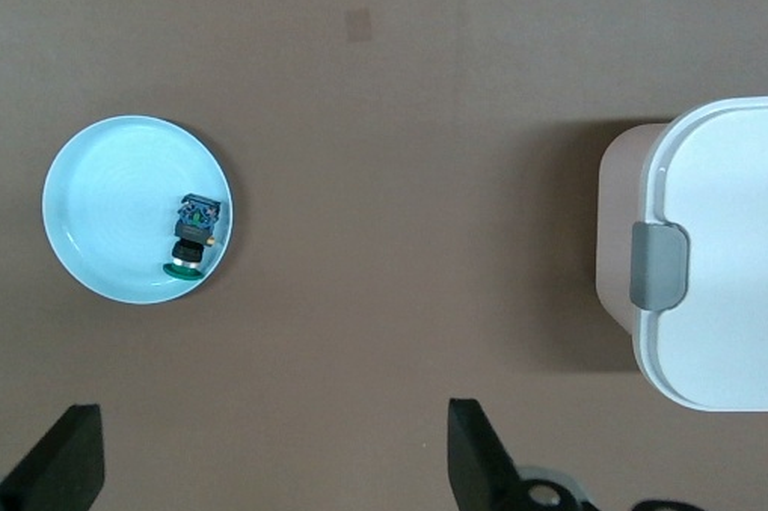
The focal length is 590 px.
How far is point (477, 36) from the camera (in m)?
0.547
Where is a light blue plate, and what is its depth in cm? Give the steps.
Position in the image: (118, 183)
Endpoints: (43, 210), (231, 210)
Span in pixels = 231 - 43 = 188 px
Real span ≈ 18.2 cm
Depth = focal length · real span / span in pixels = 590 · 18.2 / 188 = 57.1 cm
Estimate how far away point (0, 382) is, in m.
0.608
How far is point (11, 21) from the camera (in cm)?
55.4
